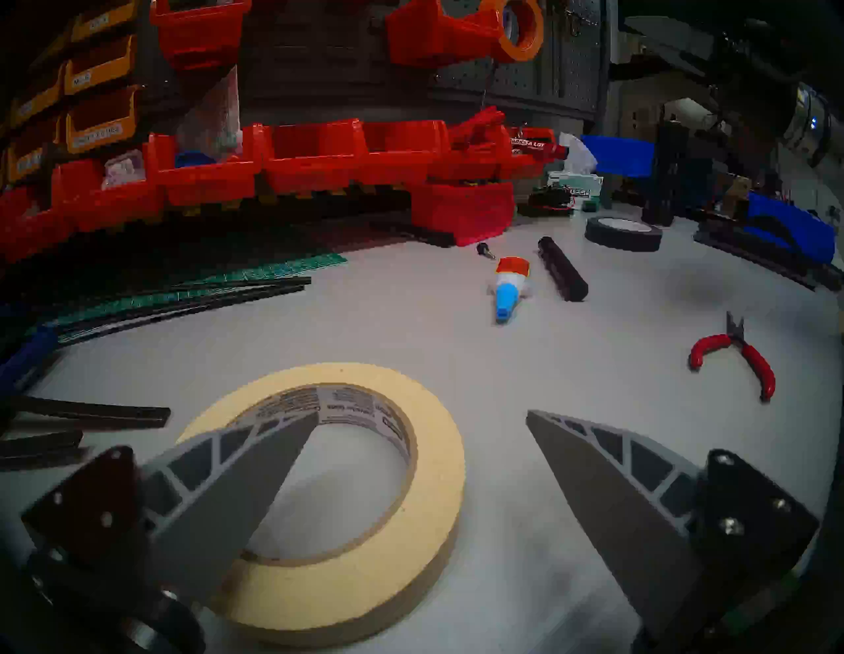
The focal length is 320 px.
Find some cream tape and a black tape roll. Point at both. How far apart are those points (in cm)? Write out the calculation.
Cream tape: at (341, 596), depth: about 7.3 cm
Black tape roll: at (611, 232), depth: about 42.8 cm
Offset across the image: about 35.4 cm
Depth offset = 42.8 - 7.3 = 35.5 cm
Total distance = sqrt(offset across the image^2 + depth offset^2) = sqrt(35.4^2 + 35.5^2) = 50.1 cm
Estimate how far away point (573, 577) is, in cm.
9.6
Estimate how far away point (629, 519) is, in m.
0.062
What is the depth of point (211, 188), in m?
0.286
